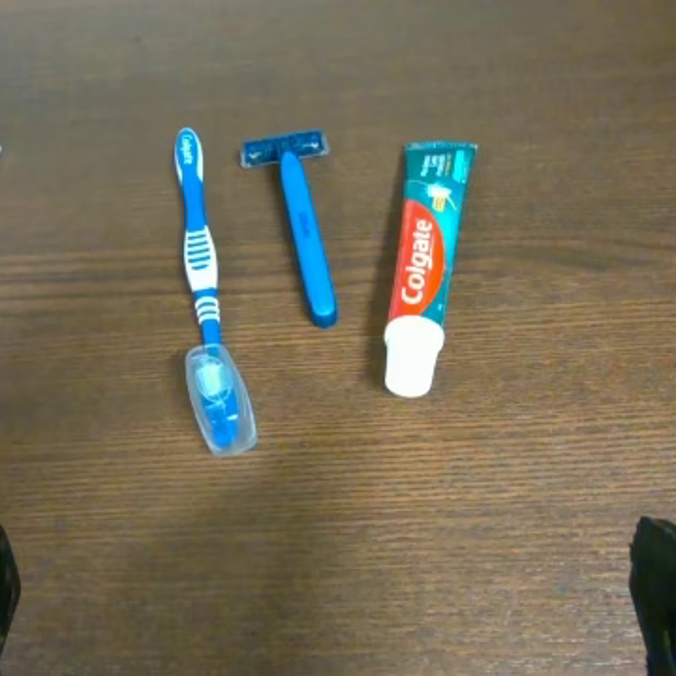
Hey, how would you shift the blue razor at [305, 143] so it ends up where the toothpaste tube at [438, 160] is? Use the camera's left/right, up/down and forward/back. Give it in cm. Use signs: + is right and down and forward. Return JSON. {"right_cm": 6.2, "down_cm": 1.4, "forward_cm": -2.0}
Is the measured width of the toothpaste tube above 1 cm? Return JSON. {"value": true}
